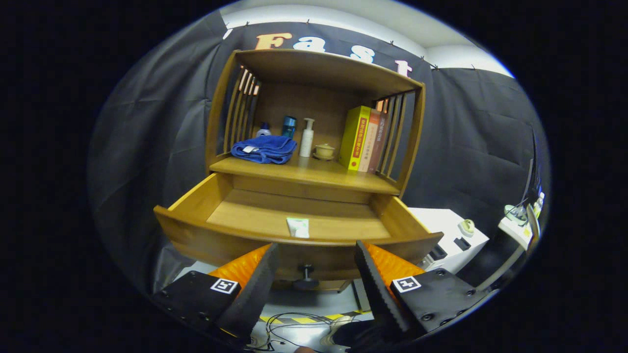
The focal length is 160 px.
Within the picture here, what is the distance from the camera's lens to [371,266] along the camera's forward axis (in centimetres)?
9.2

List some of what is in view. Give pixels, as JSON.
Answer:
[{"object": "folded blue towel", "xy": [265, 149]}, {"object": "white box", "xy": [449, 235]}, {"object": "little lidded cup", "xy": [324, 150]}, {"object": "countertop", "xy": [314, 175]}, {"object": "white pump bottle", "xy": [307, 138]}]

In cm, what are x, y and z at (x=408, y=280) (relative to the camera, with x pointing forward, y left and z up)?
(6.0, -5.2, -6.7)

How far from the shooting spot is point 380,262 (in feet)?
0.313

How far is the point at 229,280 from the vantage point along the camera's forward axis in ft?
0.213

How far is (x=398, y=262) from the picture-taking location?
9.0 centimetres

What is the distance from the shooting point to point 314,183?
436 mm

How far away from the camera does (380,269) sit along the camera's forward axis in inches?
3.35

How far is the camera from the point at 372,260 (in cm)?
10.0

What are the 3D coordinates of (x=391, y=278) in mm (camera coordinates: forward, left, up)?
(72, -47, -73)

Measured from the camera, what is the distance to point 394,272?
0.256 ft
